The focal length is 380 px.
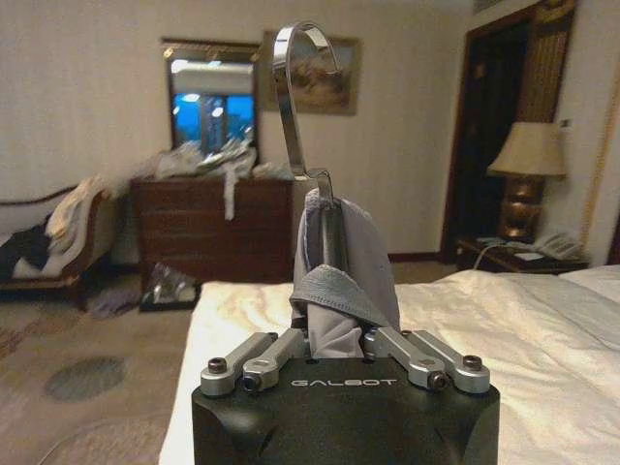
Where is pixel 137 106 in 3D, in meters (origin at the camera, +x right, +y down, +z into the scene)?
(-1.406, -1.055, 3.059)

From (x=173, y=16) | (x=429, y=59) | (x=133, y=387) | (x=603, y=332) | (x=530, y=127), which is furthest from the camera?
(x=429, y=59)

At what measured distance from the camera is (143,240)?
2.85 metres

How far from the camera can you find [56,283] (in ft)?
8.34

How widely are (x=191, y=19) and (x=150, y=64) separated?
473 mm

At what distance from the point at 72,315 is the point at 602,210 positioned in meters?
3.39

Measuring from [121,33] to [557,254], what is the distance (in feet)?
11.09

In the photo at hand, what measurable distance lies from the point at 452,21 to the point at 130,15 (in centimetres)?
269.6

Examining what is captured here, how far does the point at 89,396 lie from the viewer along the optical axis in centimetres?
182.0

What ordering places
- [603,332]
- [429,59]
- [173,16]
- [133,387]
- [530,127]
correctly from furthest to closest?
[429,59]
[173,16]
[530,127]
[133,387]
[603,332]

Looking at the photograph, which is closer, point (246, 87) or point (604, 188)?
point (604, 188)

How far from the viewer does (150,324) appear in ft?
8.24

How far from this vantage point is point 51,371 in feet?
6.56

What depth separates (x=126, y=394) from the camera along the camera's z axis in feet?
6.04

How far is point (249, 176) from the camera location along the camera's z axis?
9.713 ft

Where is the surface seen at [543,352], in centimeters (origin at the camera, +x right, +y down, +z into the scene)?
(72.5, 36.0, 117.8)

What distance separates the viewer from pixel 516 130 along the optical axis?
232.3cm

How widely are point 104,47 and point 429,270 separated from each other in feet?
11.05

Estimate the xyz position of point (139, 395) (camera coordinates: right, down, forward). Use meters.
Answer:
(-0.836, 0.772, 1.837)

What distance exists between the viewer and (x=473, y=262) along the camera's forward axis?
2.47 metres

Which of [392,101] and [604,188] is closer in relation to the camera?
[604,188]

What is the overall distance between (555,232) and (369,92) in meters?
1.94
